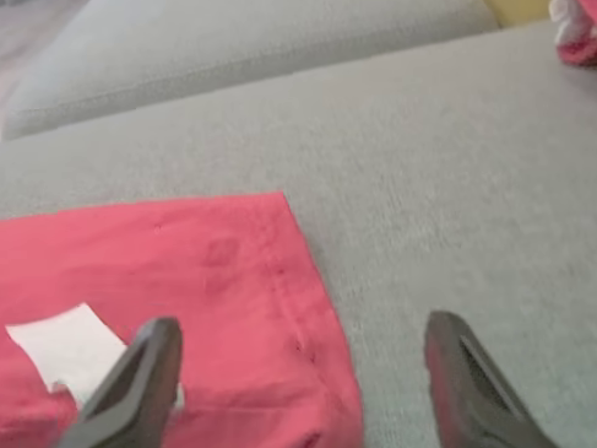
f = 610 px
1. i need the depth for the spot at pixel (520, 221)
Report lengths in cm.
Around 22.5 cm.
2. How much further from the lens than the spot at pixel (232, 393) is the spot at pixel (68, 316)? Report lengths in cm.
Approximately 2.5 cm.
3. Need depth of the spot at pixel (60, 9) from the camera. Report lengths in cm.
Roughly 315.5 cm from the viewpoint.
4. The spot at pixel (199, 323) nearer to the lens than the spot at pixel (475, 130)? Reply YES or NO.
YES
